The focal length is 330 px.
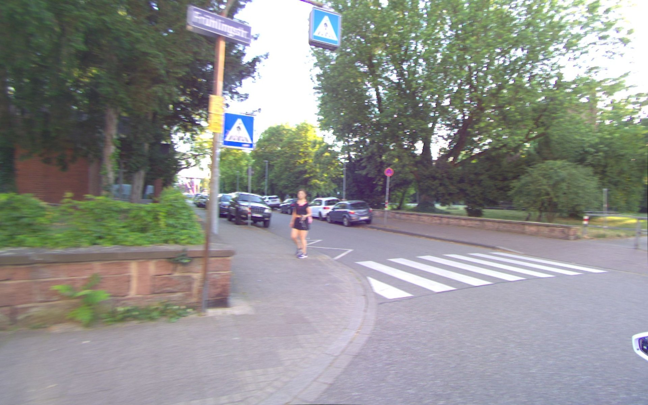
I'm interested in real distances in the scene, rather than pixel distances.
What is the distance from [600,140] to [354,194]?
17798 mm

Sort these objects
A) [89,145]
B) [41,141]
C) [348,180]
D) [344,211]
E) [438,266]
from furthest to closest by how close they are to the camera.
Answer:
1. [348,180]
2. [344,211]
3. [41,141]
4. [89,145]
5. [438,266]

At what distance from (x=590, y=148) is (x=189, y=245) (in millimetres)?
24882

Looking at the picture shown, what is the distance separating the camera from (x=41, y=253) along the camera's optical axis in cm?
335

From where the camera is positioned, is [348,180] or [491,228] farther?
[348,180]

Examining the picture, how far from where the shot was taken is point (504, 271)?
742 centimetres

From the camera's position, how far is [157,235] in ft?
14.2

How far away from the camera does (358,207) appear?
19.8m

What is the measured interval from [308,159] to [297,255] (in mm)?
37216

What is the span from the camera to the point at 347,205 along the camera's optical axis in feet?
64.8

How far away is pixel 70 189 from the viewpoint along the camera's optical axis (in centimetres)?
1427

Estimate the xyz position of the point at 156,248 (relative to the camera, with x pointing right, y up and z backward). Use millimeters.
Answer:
(-2050, -508, -3999)

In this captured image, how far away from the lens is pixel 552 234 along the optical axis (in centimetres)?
1311

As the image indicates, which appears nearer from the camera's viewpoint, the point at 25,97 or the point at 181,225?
the point at 181,225

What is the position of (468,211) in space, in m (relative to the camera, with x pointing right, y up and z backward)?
(8.55, -0.36, -20.00)

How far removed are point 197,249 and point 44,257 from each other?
1463mm

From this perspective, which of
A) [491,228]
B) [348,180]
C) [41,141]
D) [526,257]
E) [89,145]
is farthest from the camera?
[348,180]

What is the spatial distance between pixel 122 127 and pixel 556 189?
55.8 ft

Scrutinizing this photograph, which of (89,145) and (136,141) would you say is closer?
(89,145)

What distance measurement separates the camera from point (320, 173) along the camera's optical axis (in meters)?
38.1

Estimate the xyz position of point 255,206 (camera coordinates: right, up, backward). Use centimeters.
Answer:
(-366, -8, -1709)

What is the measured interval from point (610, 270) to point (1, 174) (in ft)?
58.4

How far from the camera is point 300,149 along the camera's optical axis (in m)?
44.9
